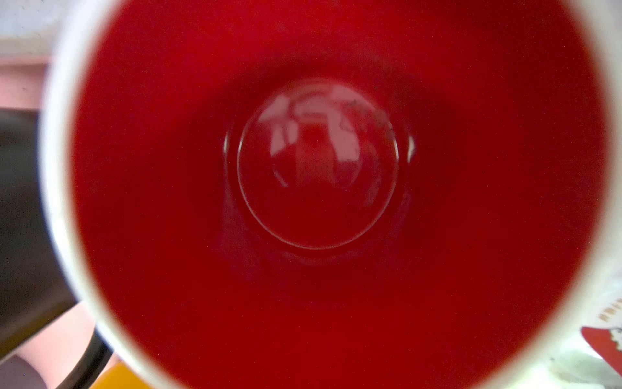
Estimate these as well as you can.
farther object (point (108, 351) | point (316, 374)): Point (108, 351).
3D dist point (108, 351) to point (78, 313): 0.065 m.
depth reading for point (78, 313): 0.154 m.
